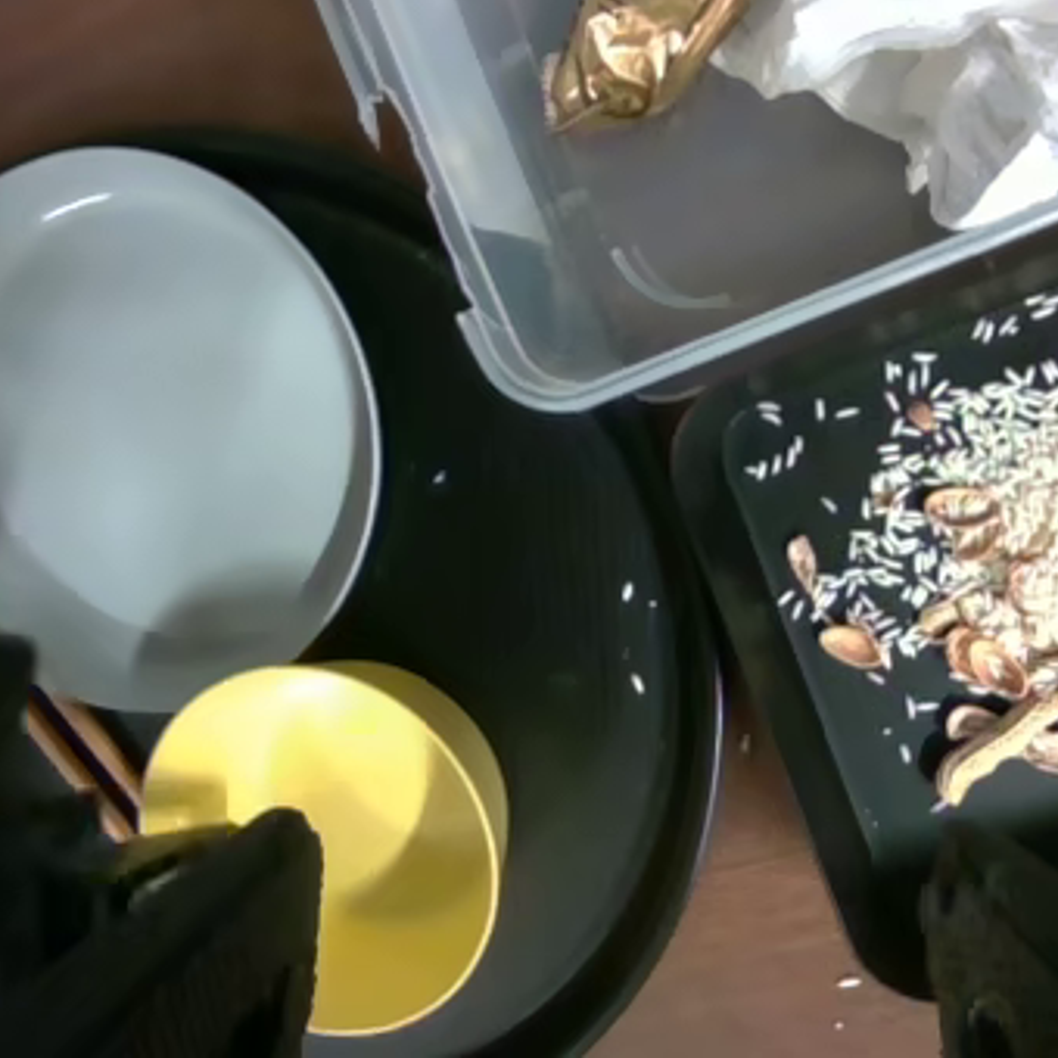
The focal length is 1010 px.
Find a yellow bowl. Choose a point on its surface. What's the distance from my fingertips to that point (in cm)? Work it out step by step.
Where the fingertips would meet: at (614, 866), depth ≈ 9.5 cm
Yellow bowl: at (337, 742), depth ≈ 34.0 cm
Forward = object depth - fingertip depth = 34.0 - 9.5 = 24.5 cm
Right of the fingertips ≈ -9.4 cm
Down from the fingertips ≈ 4.8 cm
Distance = √(forward² + right² + down²) = √(24.5² + (-9.4)² + 4.8²) = 26.7 cm
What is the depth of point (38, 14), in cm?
35.0
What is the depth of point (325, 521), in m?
0.344
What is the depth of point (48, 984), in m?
0.062
